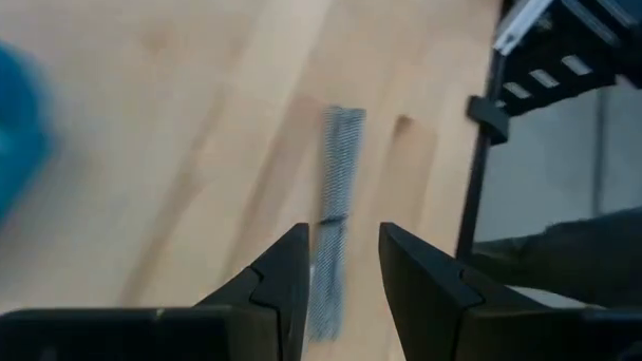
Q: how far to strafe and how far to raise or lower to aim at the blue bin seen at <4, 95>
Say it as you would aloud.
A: Left by one hundred sixty-seven millimetres; up by thirty-four millimetres.
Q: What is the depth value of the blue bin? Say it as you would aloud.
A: One hundred seventy-three millimetres.
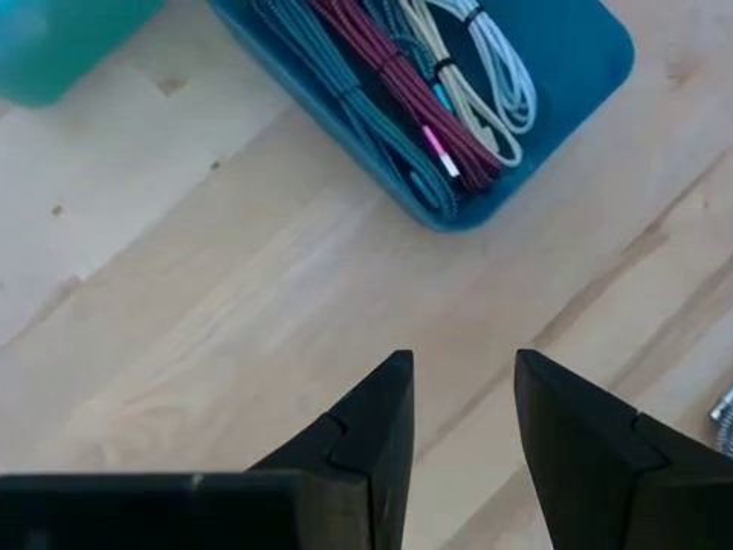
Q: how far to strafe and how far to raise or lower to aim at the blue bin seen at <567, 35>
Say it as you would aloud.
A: Right by sixty-three millimetres; up by eighty-six millimetres.
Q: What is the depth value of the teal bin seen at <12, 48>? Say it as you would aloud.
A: Two hundred eighteen millimetres.
